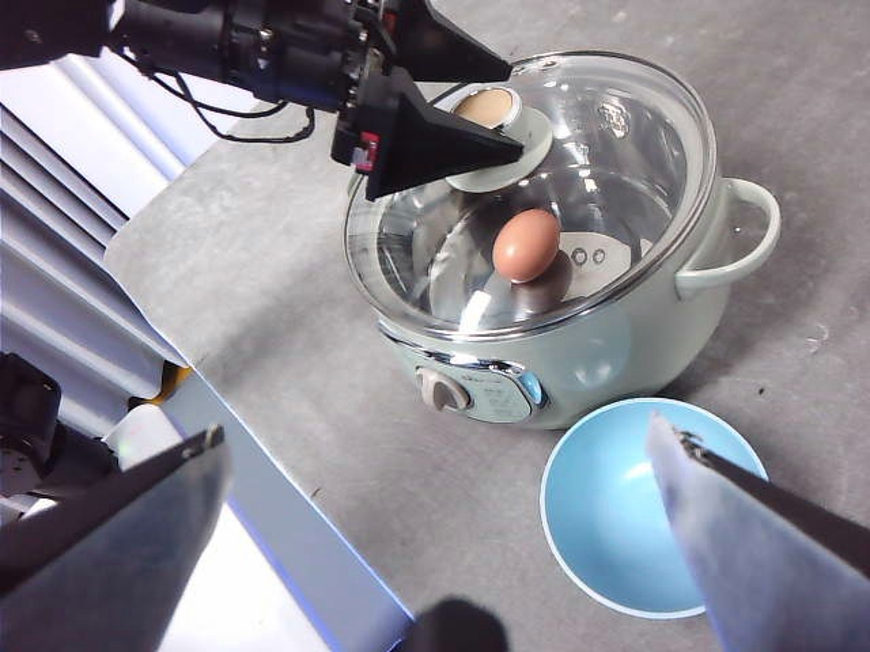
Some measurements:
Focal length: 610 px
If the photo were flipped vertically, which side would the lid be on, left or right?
right

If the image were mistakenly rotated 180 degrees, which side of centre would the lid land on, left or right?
left

